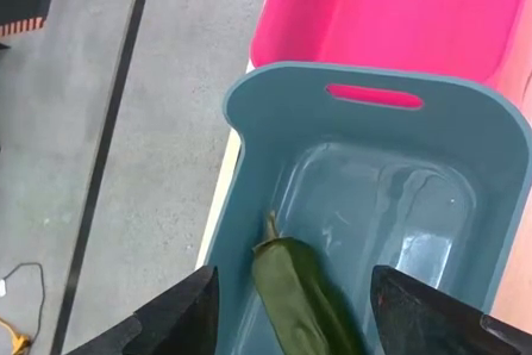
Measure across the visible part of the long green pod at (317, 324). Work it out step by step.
Actual size ≈ 4.4 cm
Endpoints: (277, 342), (348, 312)
Size in the image = sqrt((348 - 277)^2 + (342 - 312)^2) = 77 px
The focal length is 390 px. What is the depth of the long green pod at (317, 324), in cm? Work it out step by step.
Distance from the camera = focal length * actual size / size in the image = 390 * 4.4 / 77 = 22.3 cm
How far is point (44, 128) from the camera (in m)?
1.857
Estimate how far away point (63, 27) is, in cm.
189.9
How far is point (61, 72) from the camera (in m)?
1.853
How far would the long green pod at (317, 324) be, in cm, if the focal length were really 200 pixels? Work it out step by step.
Distance from the camera = focal length * actual size / size in the image = 200 * 4.4 / 77 = 11.4 cm
